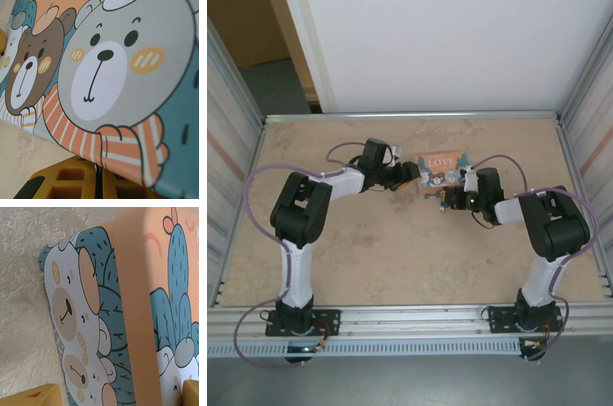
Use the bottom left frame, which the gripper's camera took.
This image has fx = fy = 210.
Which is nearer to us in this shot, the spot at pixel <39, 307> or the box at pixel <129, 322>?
The box at pixel <129, 322> is nearer.
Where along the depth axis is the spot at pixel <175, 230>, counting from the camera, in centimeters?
Roughly 8.8 centimeters.
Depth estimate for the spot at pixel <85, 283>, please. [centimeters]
About 9.9 centimeters.
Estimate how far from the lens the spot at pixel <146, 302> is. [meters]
The depth is 0.078 meters.
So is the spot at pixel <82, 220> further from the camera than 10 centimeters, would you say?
Yes
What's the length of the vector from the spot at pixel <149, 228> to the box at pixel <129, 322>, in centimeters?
approx 3.7 centimeters
